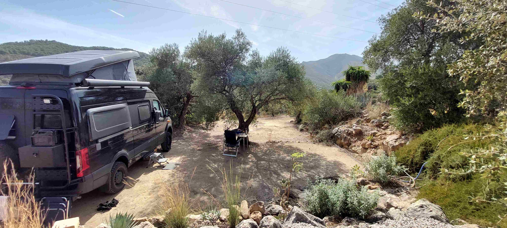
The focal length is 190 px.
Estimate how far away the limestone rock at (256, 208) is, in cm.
316.6
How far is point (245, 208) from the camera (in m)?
3.045
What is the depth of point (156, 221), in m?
2.707
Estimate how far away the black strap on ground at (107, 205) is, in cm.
363.5
